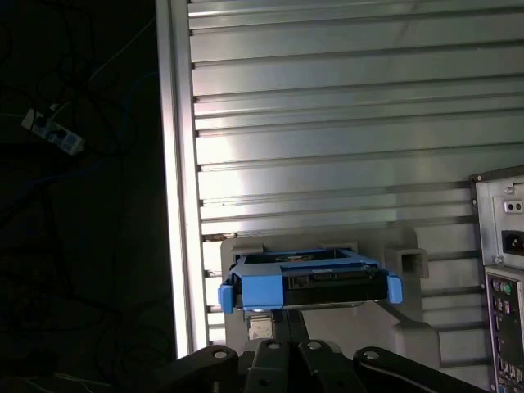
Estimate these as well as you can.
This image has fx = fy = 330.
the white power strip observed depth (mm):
1179
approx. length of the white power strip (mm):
242
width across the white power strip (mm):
75
